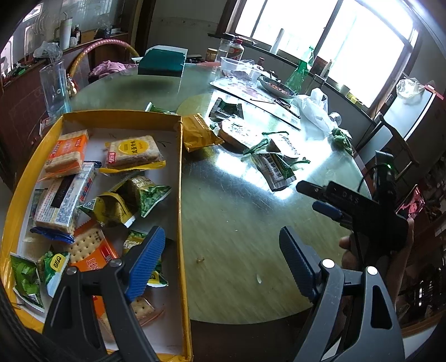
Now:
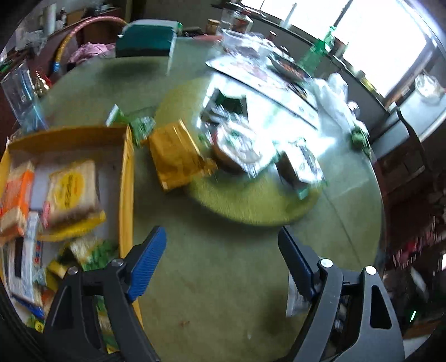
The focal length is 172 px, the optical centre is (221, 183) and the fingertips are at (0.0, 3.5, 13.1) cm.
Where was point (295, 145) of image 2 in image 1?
[278, 134]
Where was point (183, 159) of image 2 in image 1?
[202, 134]
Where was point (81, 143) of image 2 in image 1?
[135, 124]
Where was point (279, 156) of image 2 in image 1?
[267, 141]
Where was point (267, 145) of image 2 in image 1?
[258, 134]
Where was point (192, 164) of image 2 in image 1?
[208, 138]
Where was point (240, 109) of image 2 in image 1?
[237, 112]
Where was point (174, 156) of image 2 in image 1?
[196, 132]
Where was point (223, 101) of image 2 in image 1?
[224, 106]
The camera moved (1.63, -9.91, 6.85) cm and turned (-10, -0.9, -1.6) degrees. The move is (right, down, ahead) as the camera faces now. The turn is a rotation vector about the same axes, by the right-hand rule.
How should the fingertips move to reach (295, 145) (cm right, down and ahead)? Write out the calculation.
In image 1: (278, 134)
Lens distortion: small
Corrected for the turn = (278, 134) rotated by (10, 0.9, 1.6) degrees = (287, 101)
Shift in y = 101 − 145 = -44 px
Pixels from centre = 101 − 183 = -82 px
Depth = (focal length × move down − pixels from centre × move ahead) / shift = (172 × (-9.91) − (-82) × 6.85) / (-44) = (-1704.52 − (-561.7)) / (-44) = -1142.82 / (-44) = 26.0 cm
Right of the camera ≈ 12.1 cm
Down from the camera ≈ -6.3 cm
From the fingertips = (right, down, depth) − fingertips = (12.1, -6.3, 26.0) − (0.0, 3.5, 13.1) = (12.1, -9.8, 12.9) cm
If I closed now, would that point be between the fingertips? no
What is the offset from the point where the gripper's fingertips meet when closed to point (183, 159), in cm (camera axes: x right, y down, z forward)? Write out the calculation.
In image 1: (202, 134)
Lens distortion: small
Corrected for the turn = (202, 134) rotated by (10, 0.9, 1.6) degrees = (205, 99)
Shift in y = 99 − 159 = -60 px
Pixels from centre = 99 − 183 = -84 px
Depth = (focal length × move down − pixels from centre × move ahead) / shift = (172 × (-9.91) − (-84) × 6.85) / (-60) = (-1704.52 − (-575.4)) / (-60) = -1129.12 / (-60) = 18.8 cm
Right of the camera = (x − centre x) × depth / focal length = (183 − 221) × 18.8 / 172 = -4.2 cm
Down from the camera = (y − centre y) × depth / focal length = (159 − 183) × 18.8 / 172 = -2.6 cm
From the fingertips = (right, down, depth) − fingertips = (-4.2, -2.6, 18.8) − (0.0, 3.5, 13.1) = (-4.2, -6.1, 5.7) cm
If I closed now, would that point be between the fingertips? no
